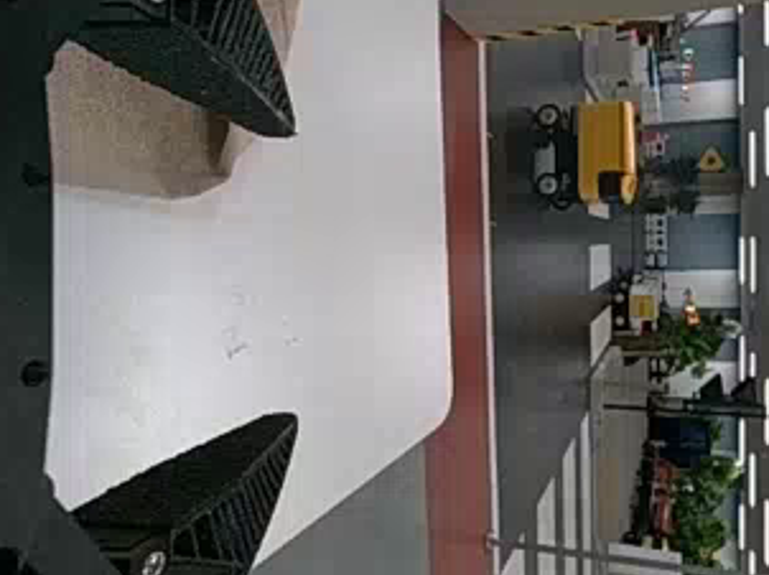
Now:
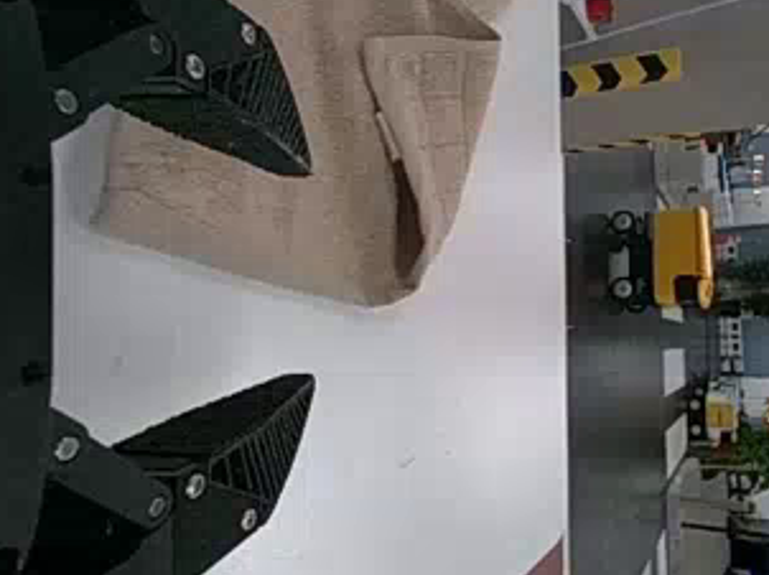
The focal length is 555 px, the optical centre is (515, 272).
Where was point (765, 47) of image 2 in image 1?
out of view
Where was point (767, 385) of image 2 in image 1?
[687, 277]
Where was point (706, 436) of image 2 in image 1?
[629, 326]
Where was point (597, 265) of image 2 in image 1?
[522, 161]
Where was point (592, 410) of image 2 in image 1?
[517, 305]
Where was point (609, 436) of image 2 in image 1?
[535, 329]
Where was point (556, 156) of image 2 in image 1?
[434, 28]
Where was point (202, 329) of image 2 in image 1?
out of view
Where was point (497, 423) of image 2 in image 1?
[362, 311]
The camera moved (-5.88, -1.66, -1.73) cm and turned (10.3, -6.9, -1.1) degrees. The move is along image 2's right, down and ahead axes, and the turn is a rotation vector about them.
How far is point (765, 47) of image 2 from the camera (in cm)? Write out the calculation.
In image 1: out of view, so can't triangulate
Depth ≈ 205.2 cm
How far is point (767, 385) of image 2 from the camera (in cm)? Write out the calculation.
In image 1: (687, 277)
Lens distortion: small
Corrected for the turn = (687, 277) rotated by (-10.3, 6.9, 1.1) degrees = (767, 385)
Disparity in x = 767 - 767 = 0 px, too small to triangulate
Depth ≈ 1368.5 cm
